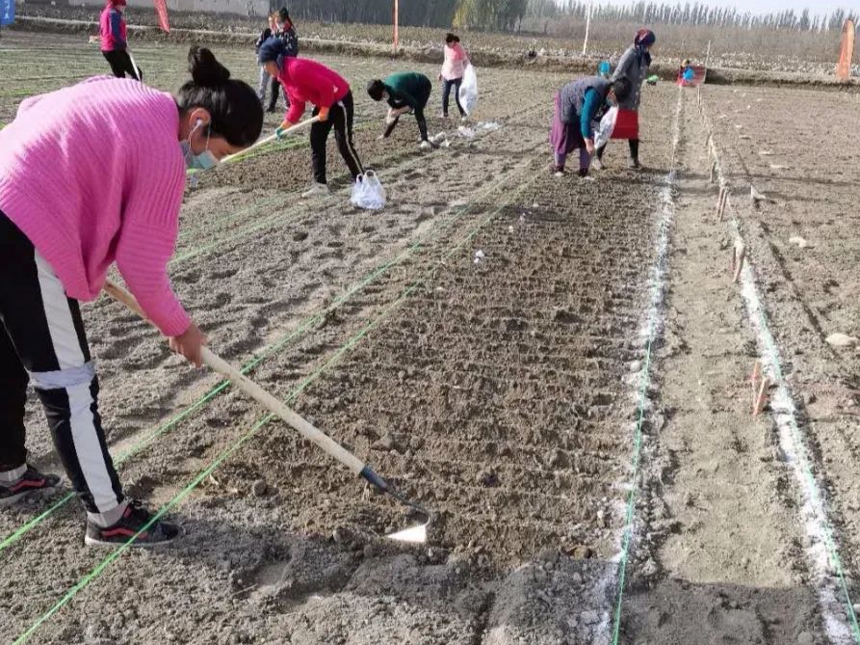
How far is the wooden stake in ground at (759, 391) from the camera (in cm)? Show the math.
Edge pixels: (758, 359), (760, 414)
True size ≈ 25.0 cm
Size in the image = √((760 - 758)² + (414 - 359)²) = 55 px
Focal length ≈ 810 px
Distance from the camera = focal length × true size / size in the image = 810 × 25.0 / 55 = 368.2 cm
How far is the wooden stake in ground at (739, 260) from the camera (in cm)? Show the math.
Edge pixels: (739, 238), (737, 282)
True size ≈ 30.0 cm
Size in the image = √((739 - 737)² + (282 - 238)²) = 44 px
Distance from the camera = focal length × true size / size in the image = 810 × 30.0 / 44 = 552.3 cm
